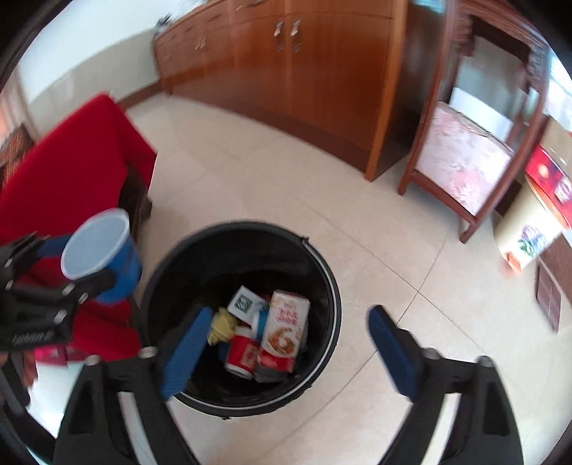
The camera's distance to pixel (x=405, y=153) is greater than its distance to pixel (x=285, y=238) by 514 mm.
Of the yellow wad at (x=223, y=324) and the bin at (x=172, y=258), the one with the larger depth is the yellow wad.
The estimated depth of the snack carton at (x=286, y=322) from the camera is 293 mm.
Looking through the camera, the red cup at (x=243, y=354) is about 337 mm away.
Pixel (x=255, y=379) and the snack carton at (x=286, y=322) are 147 mm apart.
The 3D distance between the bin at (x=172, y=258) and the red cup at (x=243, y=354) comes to 200 mm.
